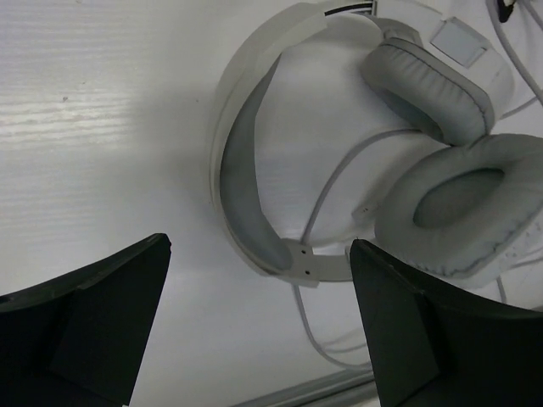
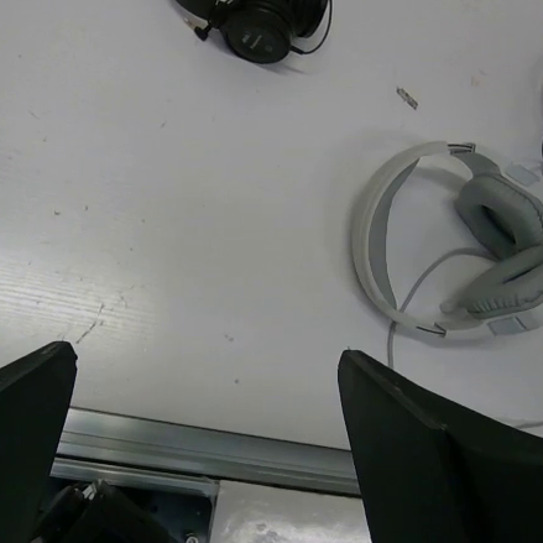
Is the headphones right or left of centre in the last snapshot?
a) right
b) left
a
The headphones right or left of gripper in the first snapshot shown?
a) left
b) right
b
